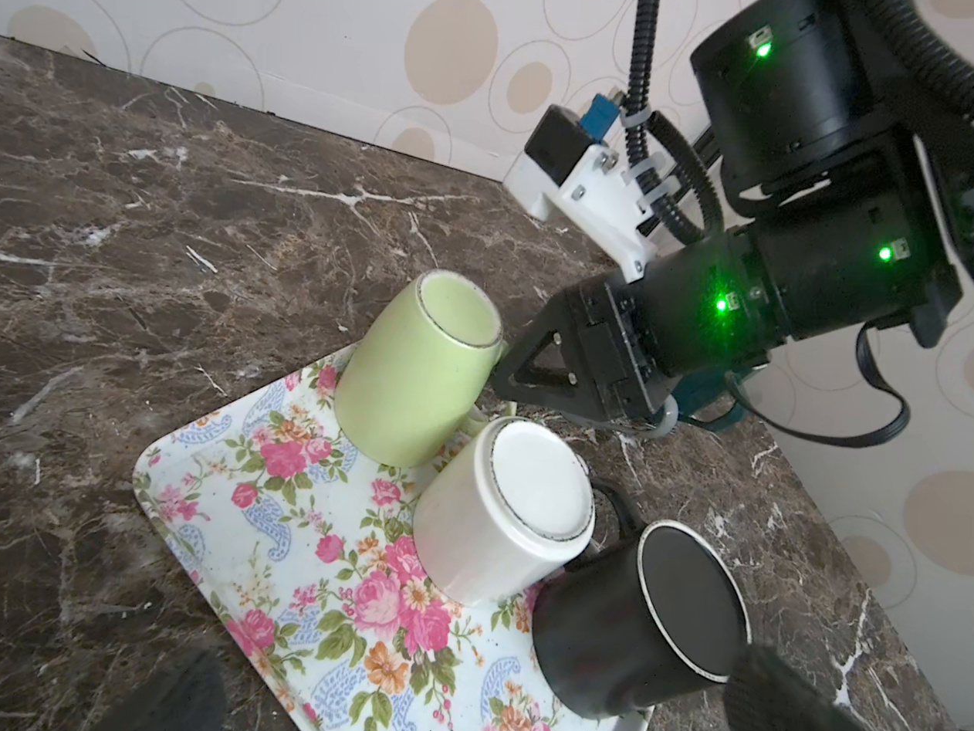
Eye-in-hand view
I need to move sideways to line up with the pale green mug at (418,377), and the move is 3 cm left.
I need to move sideways to line up with the black mug at (642,624), and the move is 9 cm right.
I need to move sideways to line up with the floral tray at (299,561), and the move is 9 cm left.
I need to move sideways to line up with the white mug at (507,512), and the move is 2 cm right.
Counting only the direction the gripper points, the black mug at (642,624) is ahead of the jaw tips by 12 cm.
